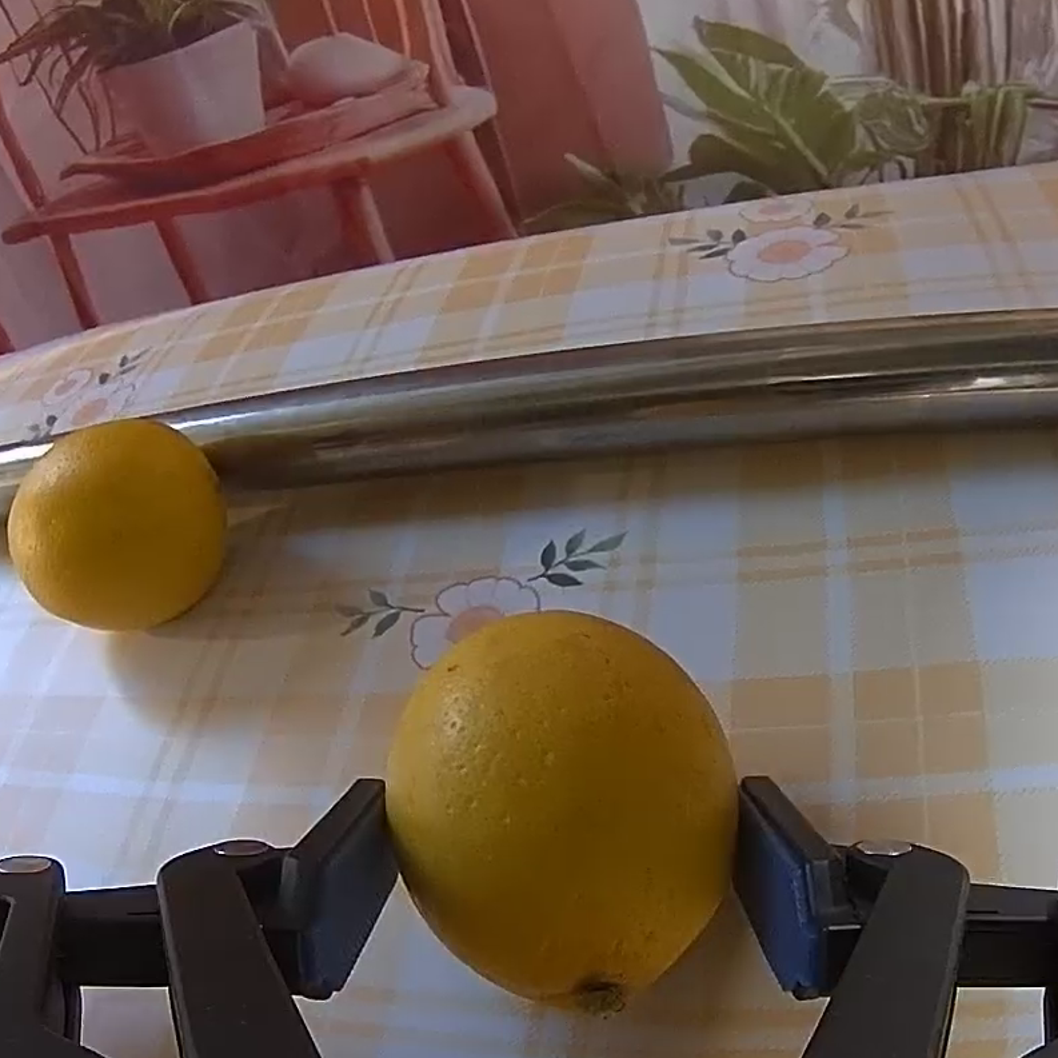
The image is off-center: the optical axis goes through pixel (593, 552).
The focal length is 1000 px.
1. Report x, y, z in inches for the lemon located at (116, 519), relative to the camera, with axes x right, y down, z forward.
-4.3, -0.5, 9.0
